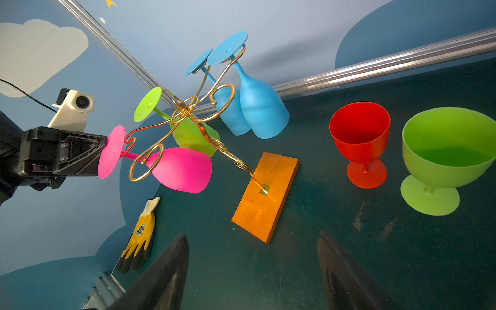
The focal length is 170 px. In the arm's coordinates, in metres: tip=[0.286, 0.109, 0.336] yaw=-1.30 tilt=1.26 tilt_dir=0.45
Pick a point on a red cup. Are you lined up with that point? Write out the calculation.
Red cup: pixel (360, 122)
Spot straight below the gripper: (343, 297)
Offset right in the picture ≈ 0.126 m
Offset up in the picture ≈ 0.221 m
Picture right, in the arm's axes = (cos(yaw), sin(yaw)) = (cos(-1.30), sin(-1.30)) = (0.267, -0.964)
Picture up, in the arm's axes = (-sin(yaw), cos(yaw)) = (0.964, 0.267)
Move = offset right × picture right + offset up × picture up = 0.126 × (0.267, -0.964) + 0.221 × (0.964, 0.267) = (0.247, -0.062) m
New position = tip + move = (0.286, 0.109) + (0.247, -0.062) = (0.533, 0.047) m
Distance to move = √(0.247² + (-0.062)²) = 0.255 m
Lined up (within 0.02 m)? 0.255 ≥ 0.02, so no
